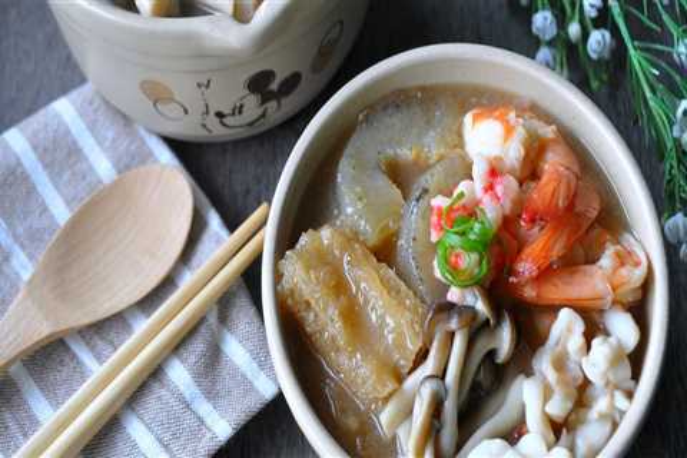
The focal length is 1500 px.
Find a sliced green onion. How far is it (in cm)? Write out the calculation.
Location: (467, 245)
Opposite edges: (460, 193), (460, 286)
Size in pixels = 286 − 193 = 93 px
Physical size ≈ 3.1 cm
Depth = focal length × physical size / size in pixels = 1500 × 3.1 / 93 = 50.0 cm
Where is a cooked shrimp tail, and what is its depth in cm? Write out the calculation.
Location: (567, 288)
Opposite edges: (510, 289), (610, 288)
Size in pixels = √((610 − 510)² + (289 − 288)²) = 100 px
Physical size ≈ 3.3 cm
Depth = focal length × physical size / size in pixels = 1500 × 3.3 / 100 = 49.5 cm
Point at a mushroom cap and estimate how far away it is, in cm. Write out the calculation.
Location: (448, 318)
Opposite edges: (425, 325), (474, 309)
Size in pixels = √((474 − 425)² + (325 − 309)²) = 52 px
Physical size ≈ 1.7 cm
Depth = focal length × physical size / size in pixels = 1500 × 1.7 / 52 = 49.0 cm
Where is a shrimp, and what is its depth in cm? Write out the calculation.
Location: (593, 276)
Opposite edges: (515, 296), (646, 258)
Size in pixels = √((646 − 515)² + (296 − 258)²) = 136 px
Physical size ≈ 4.5 cm
Depth = focal length × physical size / size in pixels = 1500 × 4.5 / 136 = 49.6 cm
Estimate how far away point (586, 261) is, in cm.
51.2
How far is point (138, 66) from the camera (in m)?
0.55
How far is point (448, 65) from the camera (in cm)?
54.1
